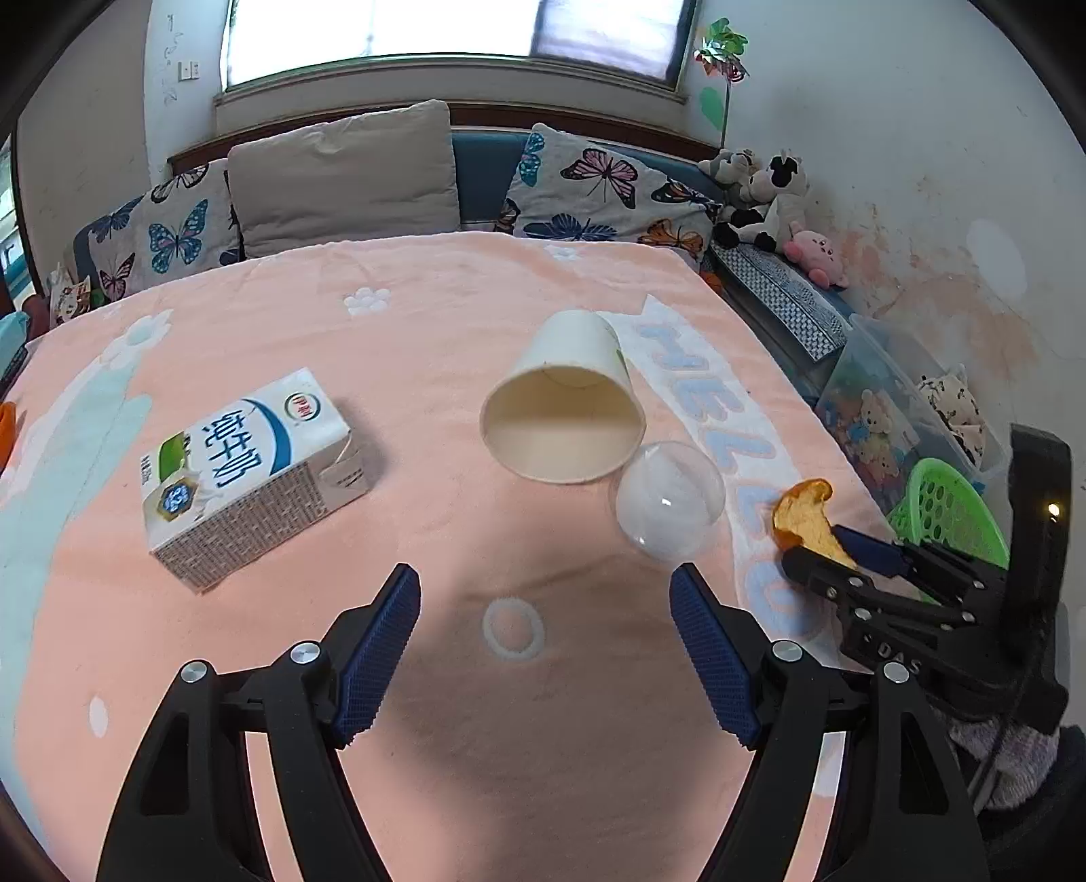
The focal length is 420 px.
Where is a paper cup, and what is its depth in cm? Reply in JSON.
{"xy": [575, 372], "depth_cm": 17.1}
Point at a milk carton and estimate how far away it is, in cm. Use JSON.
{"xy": [254, 473], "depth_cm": 14.1}
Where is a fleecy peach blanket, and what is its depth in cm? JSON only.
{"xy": [582, 760], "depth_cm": 13.1}
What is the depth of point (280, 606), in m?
0.15
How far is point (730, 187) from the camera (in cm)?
101.7
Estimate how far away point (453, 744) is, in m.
0.13
